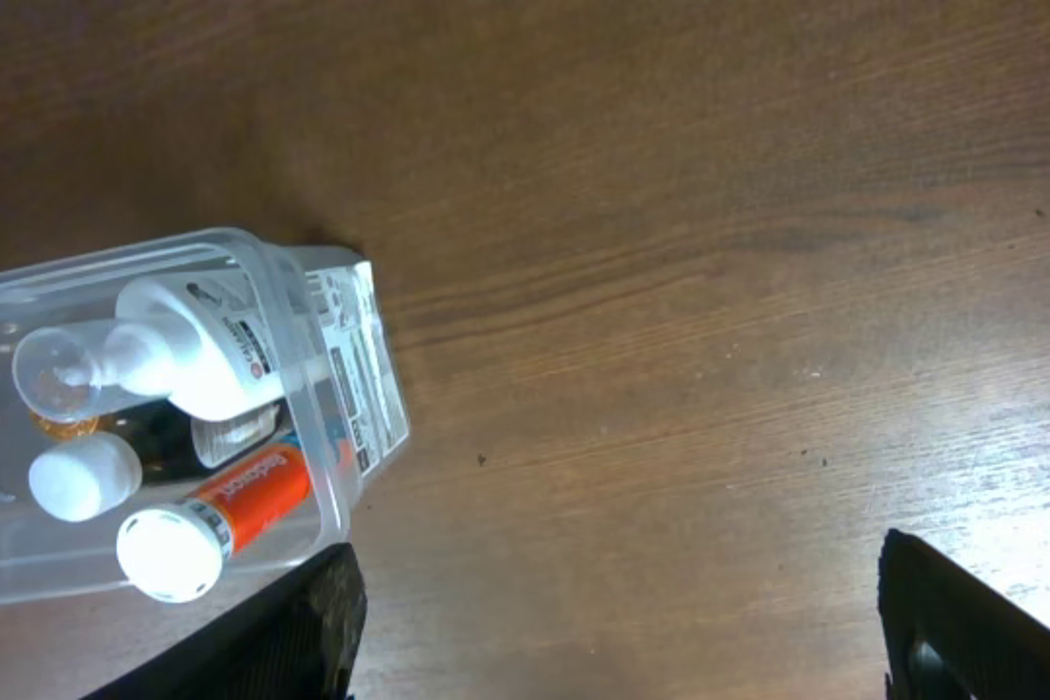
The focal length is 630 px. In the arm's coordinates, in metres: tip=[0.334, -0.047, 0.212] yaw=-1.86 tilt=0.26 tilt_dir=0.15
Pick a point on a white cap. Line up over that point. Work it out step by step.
White cap: pixel (88, 473)
Spot straight below the gripper: (649, 334)
Gap right in the image ≈ -0.203 m
Gap up in the image ≈ -0.037 m
Image right, in the arm's axes = (cos(yaw), sin(yaw)) = (cos(-1.86), sin(-1.86)) = (-0.285, -0.958)
Image up, in the arm's axes = (-sin(yaw), cos(yaw)) = (0.958, -0.285)
Move = gap right · image right + gap up · image up = -0.203 · (-0.285, -0.958) + (-0.037) · (0.958, -0.285) = (0.022, 0.205) m
New position = tip + move = (0.334, -0.047) + (0.022, 0.205) = (0.356, 0.158) m
Length of the move = √(0.022² + 0.205²) = 0.206 m
Already lined up (within 0.02 m)? 0.206 ≥ 0.02, so no
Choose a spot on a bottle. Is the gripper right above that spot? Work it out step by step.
Bottle: pixel (179, 350)
Spot straight below the gripper: (649, 334)
Gap right in the image ≈ -0.163 m
Gap up in the image ≈ 0.009 m (measured parallel to the ground, though from here the point appears below the landing spot)
Image right, in the arm's axes = (cos(yaw), sin(yaw)) = (cos(-1.86), sin(-1.86)) = (-0.285, -0.958)
Image up, in the arm's axes = (-sin(yaw), cos(yaw)) = (0.958, -0.285)
Move = gap right · image right + gap up · image up = -0.163 · (-0.285, -0.958) + 0.009 · (0.958, -0.285) = (0.055, 0.154) m
New position = tip + move = (0.334, -0.047) + (0.055, 0.154) = (0.389, 0.107) m
Length of the move = √(0.055² + 0.154²) = 0.164 m
Lined up (within 0.02 m)? 0.164 ≥ 0.02, so no
